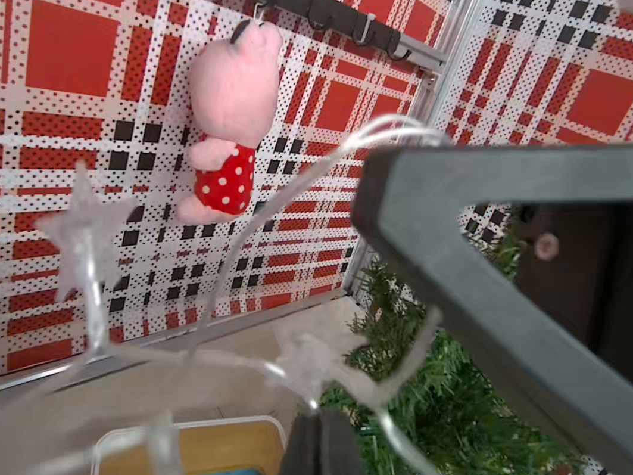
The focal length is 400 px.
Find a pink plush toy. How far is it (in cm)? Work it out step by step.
Location: (234, 75)
Edges: (221, 221), (239, 28)
Size in pixels = √((239 − 221)² + (221 − 28)²) = 194 px
Real size ≈ 18.1 cm
Distance = focal length × real size ÷ size in pixels = 400 × 18.1 ÷ 194 = 37.3 cm
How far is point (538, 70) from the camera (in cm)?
62.9
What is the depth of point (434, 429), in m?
0.339
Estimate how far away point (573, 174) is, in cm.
7.2
